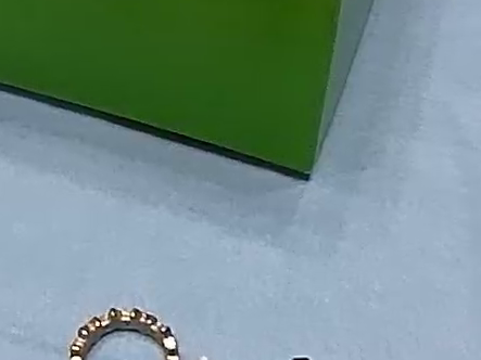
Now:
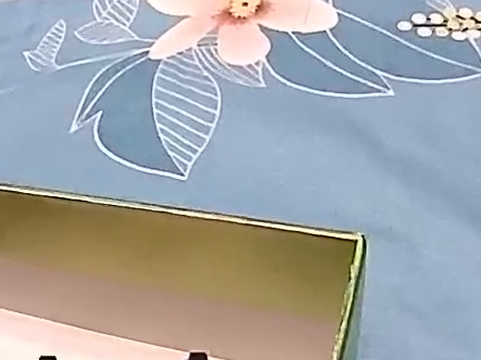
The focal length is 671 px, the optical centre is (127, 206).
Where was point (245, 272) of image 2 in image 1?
out of view
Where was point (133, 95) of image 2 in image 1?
out of view
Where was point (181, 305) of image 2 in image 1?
out of view
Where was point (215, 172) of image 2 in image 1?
out of view
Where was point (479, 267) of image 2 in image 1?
out of view
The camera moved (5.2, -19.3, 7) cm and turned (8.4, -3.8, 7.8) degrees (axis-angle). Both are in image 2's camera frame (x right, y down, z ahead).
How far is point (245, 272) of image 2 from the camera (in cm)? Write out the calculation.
Same point in image 1: out of view, so can't triangulate
Depth ~ 17.7 cm
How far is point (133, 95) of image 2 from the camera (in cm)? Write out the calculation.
Same point in image 1: out of view, so can't triangulate
Depth ~ 33.4 cm
